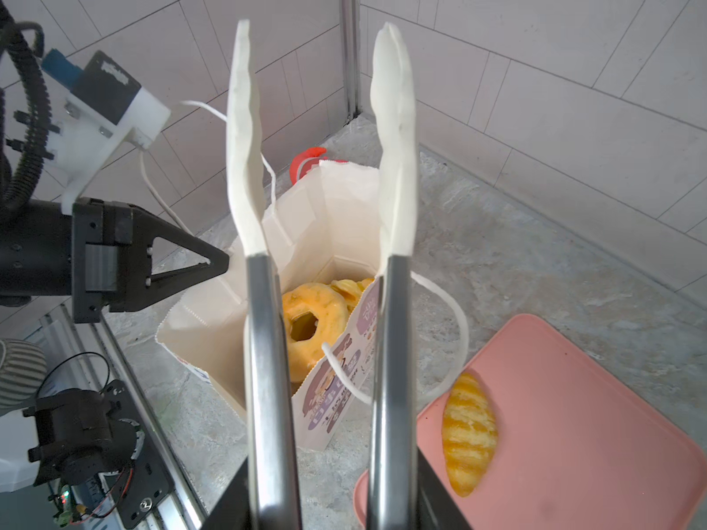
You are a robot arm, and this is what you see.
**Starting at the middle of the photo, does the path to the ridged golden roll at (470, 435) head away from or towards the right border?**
towards

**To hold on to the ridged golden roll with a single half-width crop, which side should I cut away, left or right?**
left

